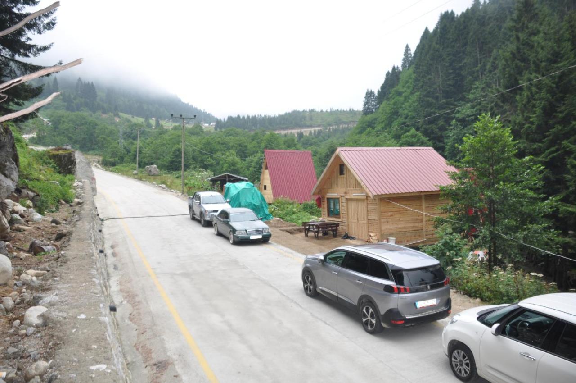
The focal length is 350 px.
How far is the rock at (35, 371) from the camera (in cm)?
430.1
